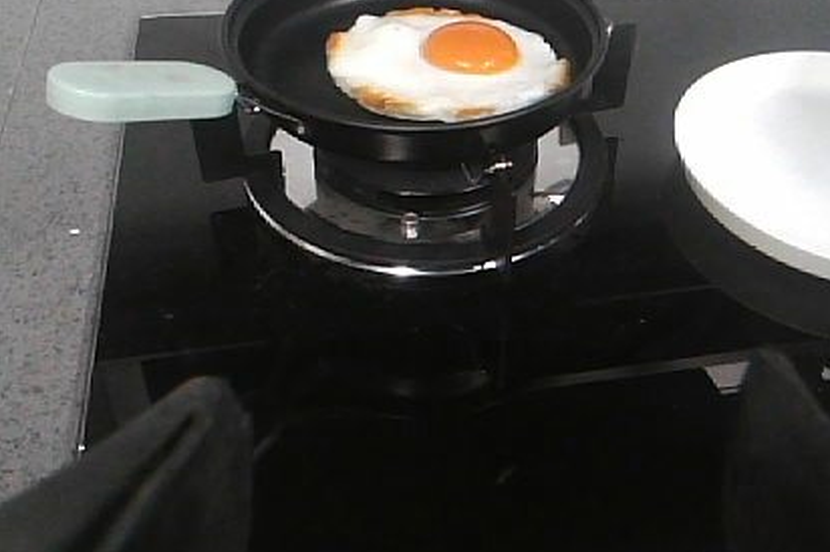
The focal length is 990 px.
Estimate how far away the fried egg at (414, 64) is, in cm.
43.7
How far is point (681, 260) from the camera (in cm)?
45.1
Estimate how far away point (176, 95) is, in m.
0.339
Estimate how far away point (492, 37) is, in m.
0.446
